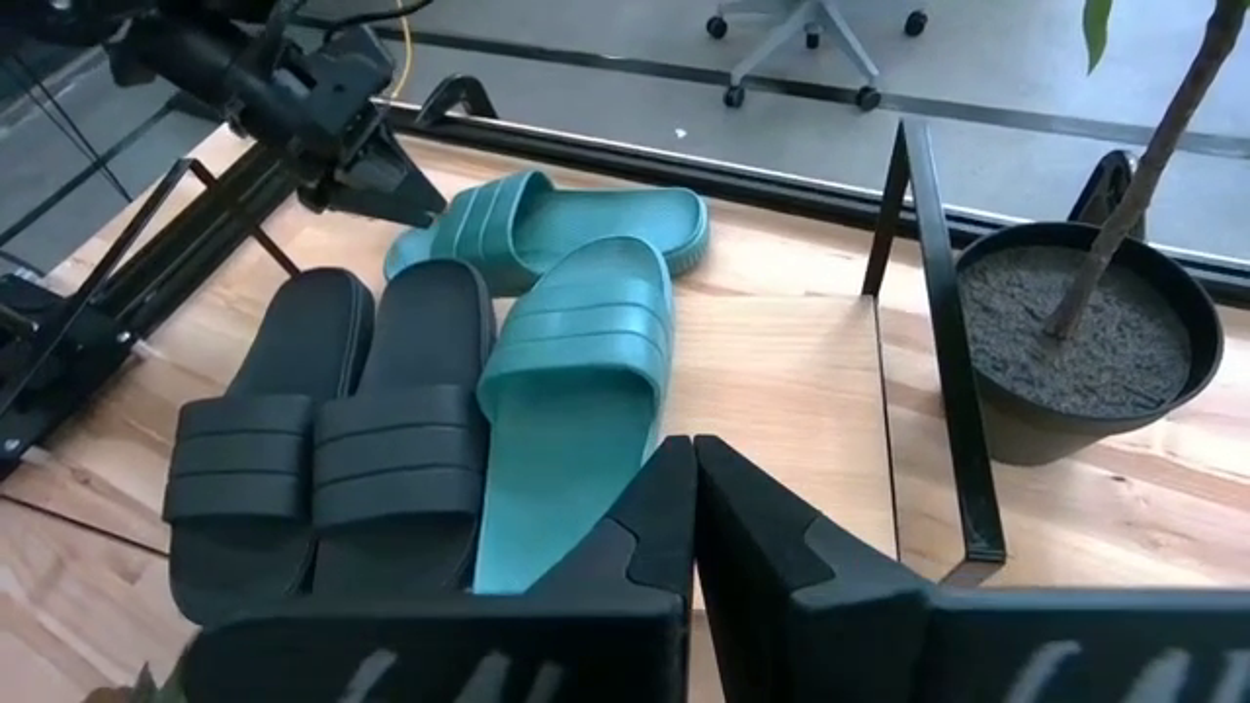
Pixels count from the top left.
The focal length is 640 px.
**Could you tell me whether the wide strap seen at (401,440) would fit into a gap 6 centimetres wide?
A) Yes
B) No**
B)

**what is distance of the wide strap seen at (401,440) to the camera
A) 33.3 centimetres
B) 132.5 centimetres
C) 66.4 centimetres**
A)

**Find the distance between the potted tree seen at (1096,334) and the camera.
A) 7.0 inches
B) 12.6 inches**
B)

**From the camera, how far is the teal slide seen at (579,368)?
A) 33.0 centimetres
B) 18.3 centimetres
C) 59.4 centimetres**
A)

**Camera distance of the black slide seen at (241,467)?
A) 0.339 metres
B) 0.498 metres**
A)

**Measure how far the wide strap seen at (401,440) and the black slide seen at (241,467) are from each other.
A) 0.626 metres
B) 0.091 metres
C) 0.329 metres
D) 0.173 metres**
B)

